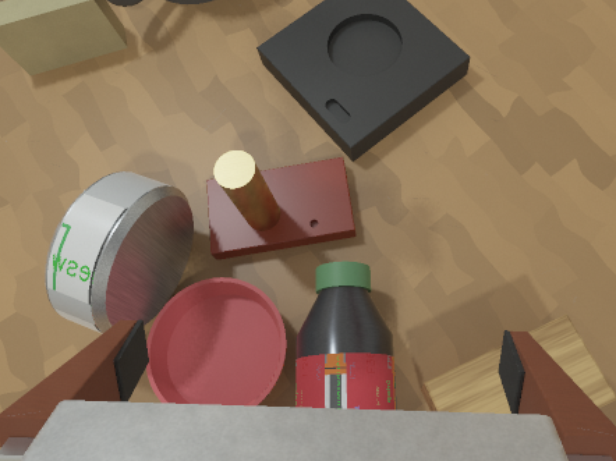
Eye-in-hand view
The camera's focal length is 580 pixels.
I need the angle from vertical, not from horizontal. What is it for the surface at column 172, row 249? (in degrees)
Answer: 0 degrees
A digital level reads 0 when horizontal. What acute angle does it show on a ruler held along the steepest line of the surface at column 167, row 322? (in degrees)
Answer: 74 degrees
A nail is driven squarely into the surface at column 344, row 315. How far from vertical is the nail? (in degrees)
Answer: 28 degrees
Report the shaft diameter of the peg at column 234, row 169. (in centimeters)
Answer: 2.1 centimetres
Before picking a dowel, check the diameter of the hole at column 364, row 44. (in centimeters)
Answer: 4.9 centimetres
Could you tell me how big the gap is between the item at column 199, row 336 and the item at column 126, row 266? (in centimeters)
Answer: 0.4 centimetres
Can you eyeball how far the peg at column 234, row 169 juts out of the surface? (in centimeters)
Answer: 6.5 centimetres
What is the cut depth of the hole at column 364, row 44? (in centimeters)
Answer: 0.7 centimetres
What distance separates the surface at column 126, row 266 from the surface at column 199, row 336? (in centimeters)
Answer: 7.0 centimetres
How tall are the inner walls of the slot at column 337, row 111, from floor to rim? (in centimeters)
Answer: 0.4 centimetres
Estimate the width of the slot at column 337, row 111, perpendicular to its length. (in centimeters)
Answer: 0.8 centimetres
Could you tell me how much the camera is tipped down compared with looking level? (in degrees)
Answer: 69 degrees
